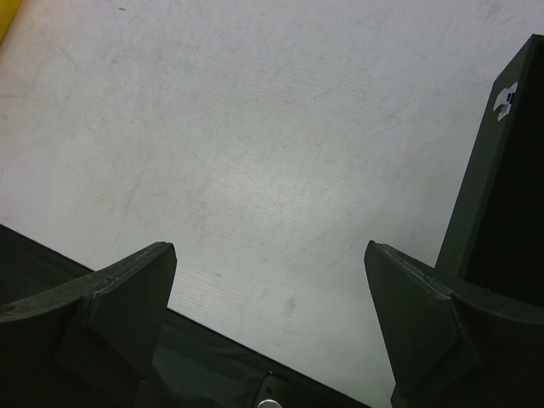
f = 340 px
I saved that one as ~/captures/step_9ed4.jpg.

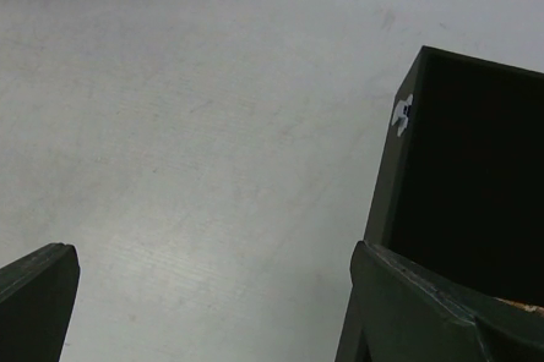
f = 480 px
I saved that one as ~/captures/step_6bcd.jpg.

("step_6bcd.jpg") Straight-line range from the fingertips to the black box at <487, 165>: 303 millimeters.
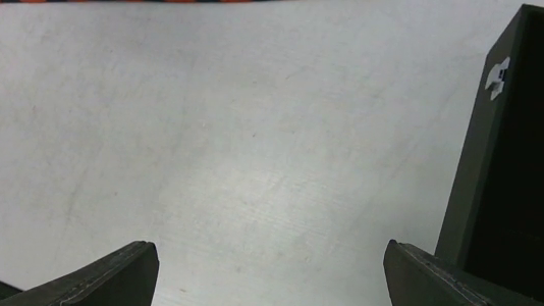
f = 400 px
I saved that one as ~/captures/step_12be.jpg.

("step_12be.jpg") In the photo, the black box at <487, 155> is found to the right of the gripper.
